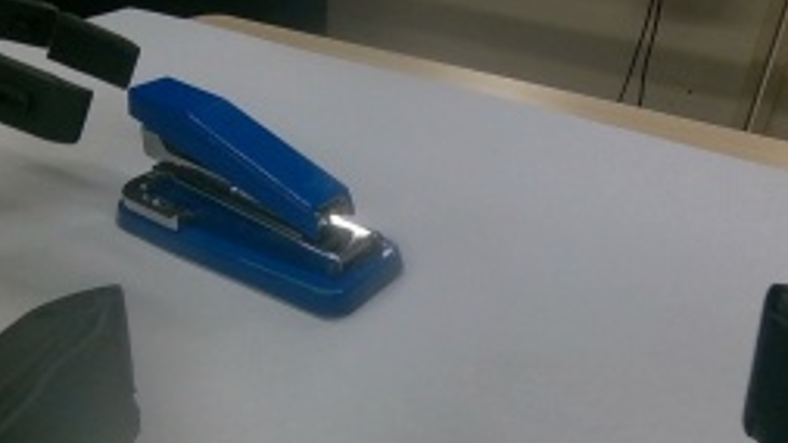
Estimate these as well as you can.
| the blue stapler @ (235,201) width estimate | 5.6 cm |
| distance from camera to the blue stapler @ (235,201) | 27.9 cm |
